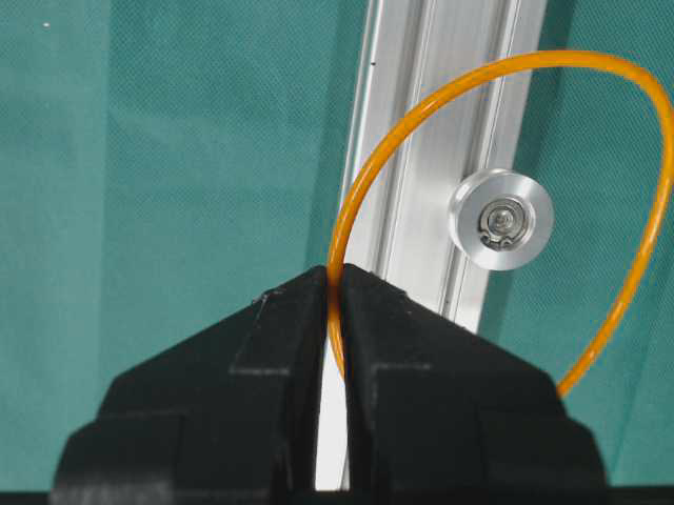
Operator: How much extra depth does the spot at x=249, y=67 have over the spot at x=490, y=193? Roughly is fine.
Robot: roughly 5cm
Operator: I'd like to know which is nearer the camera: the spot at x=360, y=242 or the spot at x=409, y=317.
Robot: the spot at x=409, y=317
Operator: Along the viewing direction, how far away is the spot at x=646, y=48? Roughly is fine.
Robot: roughly 26cm
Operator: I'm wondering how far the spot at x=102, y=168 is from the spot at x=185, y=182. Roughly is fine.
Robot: roughly 3cm
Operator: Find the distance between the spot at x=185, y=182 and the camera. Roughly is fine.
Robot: roughly 26cm
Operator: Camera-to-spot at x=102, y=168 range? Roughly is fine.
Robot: roughly 26cm
